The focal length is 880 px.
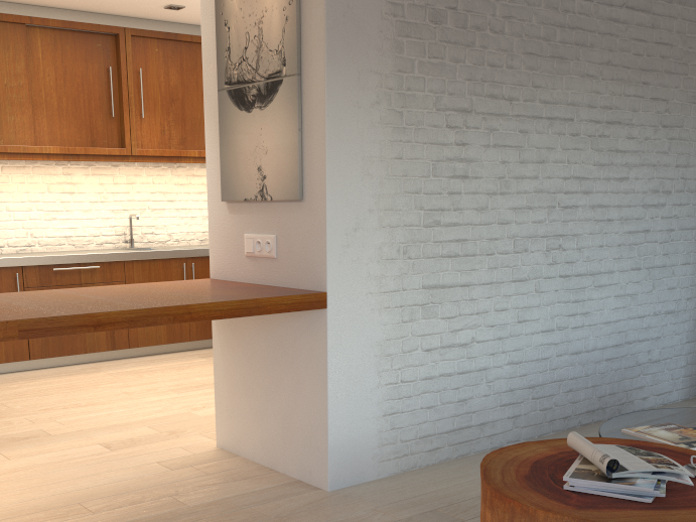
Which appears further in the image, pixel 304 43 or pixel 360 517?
pixel 304 43

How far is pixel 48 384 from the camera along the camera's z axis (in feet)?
21.0

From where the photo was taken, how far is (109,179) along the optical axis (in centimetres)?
795

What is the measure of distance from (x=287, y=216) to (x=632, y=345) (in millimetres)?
2495

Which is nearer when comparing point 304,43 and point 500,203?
point 304,43

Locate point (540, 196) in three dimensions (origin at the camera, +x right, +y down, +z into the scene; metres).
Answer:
(1.00, -0.33, 4.75)

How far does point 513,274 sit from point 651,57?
1.59 m

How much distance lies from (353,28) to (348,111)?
333mm

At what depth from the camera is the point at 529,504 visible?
2476mm

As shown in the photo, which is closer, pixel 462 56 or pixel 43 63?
pixel 462 56

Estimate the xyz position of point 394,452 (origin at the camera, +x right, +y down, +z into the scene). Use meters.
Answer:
(0.23, 0.93, 4.19)

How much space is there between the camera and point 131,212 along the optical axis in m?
8.09

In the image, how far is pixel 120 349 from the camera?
24.3 feet

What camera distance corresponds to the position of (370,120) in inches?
157

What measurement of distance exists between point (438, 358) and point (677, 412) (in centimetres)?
113

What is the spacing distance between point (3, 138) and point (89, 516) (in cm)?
421

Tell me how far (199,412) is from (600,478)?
3.39 meters

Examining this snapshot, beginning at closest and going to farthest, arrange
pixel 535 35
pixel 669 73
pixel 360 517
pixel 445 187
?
pixel 360 517 < pixel 445 187 < pixel 535 35 < pixel 669 73

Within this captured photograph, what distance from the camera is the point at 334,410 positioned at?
12.9 ft

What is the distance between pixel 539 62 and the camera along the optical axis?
184 inches

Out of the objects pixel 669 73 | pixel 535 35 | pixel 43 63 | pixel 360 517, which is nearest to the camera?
pixel 360 517

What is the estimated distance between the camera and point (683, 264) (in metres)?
5.68

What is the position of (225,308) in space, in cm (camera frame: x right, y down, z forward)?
(-50, 19, 354)
